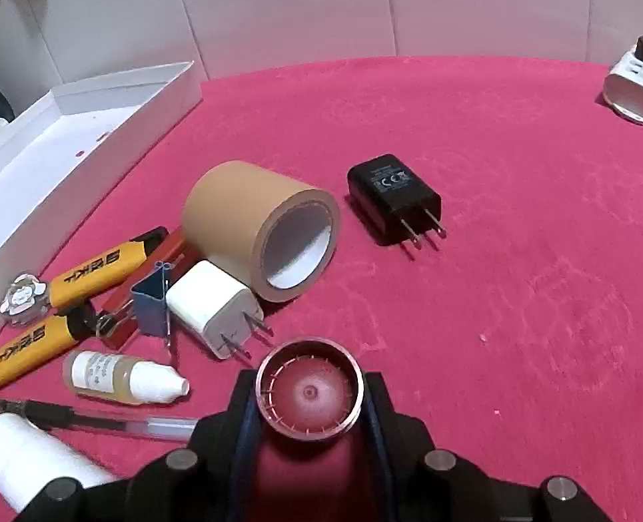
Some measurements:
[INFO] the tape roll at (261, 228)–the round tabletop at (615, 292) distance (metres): 0.151
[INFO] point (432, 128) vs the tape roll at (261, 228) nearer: tape roll at (261, 228)
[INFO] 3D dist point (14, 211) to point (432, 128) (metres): 0.352
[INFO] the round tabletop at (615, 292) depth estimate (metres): 0.146
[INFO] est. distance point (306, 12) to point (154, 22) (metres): 0.158
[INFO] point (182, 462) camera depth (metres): 0.074
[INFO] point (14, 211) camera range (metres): 0.292
